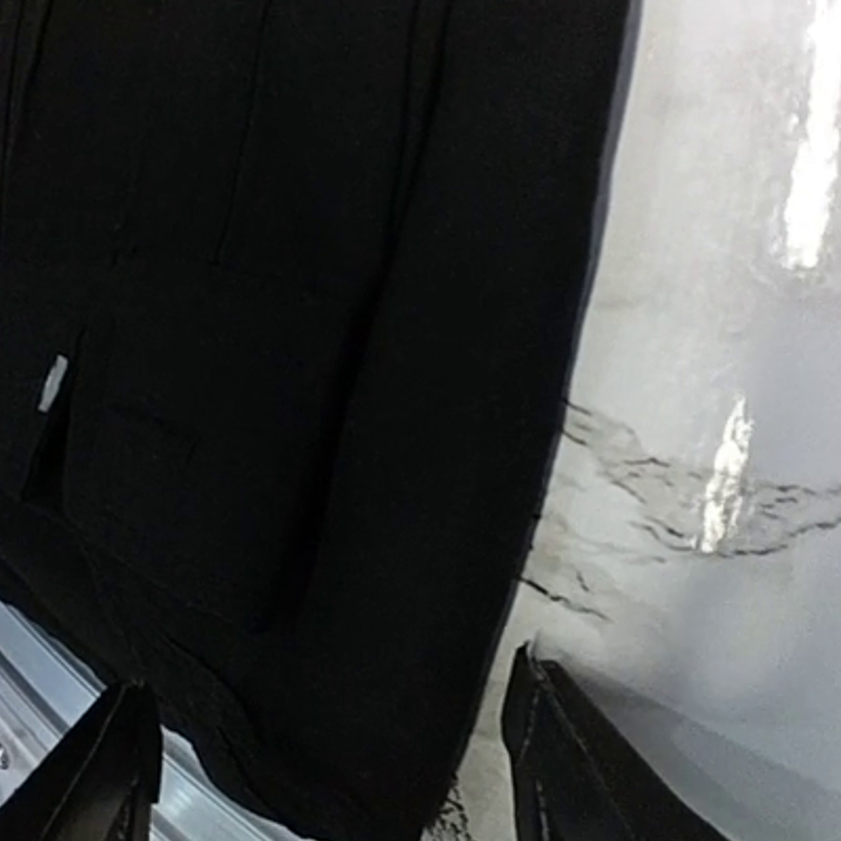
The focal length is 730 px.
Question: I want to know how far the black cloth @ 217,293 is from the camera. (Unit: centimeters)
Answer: 12.0 cm

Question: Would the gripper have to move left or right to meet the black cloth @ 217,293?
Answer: Left

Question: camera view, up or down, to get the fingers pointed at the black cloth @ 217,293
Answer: Up

